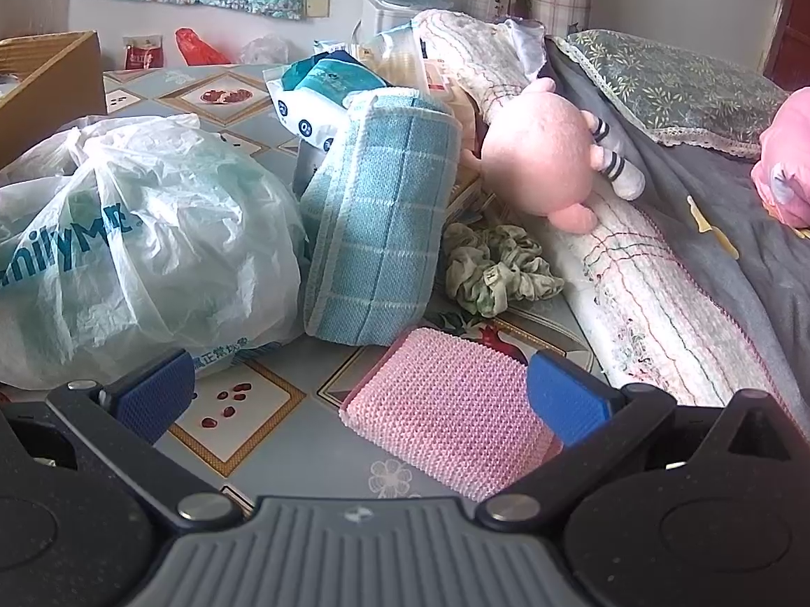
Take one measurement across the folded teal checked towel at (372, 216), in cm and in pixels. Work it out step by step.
Real span ~ 15.2 cm
Edge pixels: (345, 344), (400, 88)
Span in pixels = sqrt((400 - 345)**2 + (344 - 88)**2) = 262 px
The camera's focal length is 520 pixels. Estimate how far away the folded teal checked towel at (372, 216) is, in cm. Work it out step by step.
Distance = focal length * real span / span in pixels = 520 * 15.2 / 262 = 30.2 cm
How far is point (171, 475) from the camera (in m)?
0.063
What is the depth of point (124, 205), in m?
0.251
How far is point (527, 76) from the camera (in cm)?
58.4
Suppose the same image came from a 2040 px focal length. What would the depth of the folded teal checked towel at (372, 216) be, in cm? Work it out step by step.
Distance = focal length * real span / span in pixels = 2040 * 15.2 / 262 = 118.4 cm
